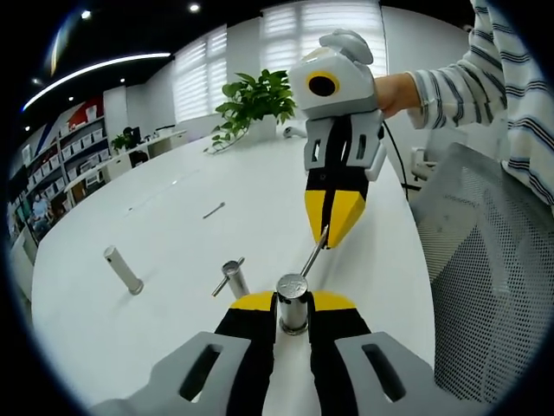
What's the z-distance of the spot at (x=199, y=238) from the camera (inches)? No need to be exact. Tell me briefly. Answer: Approximately 10 inches.
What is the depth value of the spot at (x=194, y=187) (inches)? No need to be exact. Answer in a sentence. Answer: The depth is 16 inches.
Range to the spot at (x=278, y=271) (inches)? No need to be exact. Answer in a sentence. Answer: I'd say 8 inches.
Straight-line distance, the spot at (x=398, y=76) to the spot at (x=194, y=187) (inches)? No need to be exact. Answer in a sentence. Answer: They're about 18 inches apart.
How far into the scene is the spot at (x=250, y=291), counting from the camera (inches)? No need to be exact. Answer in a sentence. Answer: It's about 7 inches away.
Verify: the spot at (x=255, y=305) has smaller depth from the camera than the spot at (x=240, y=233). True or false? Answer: True
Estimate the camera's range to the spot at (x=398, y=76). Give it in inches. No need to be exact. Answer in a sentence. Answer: The spot at (x=398, y=76) sits about 6 inches away.
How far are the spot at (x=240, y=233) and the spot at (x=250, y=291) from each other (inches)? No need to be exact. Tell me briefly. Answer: Estimated: 4 inches.
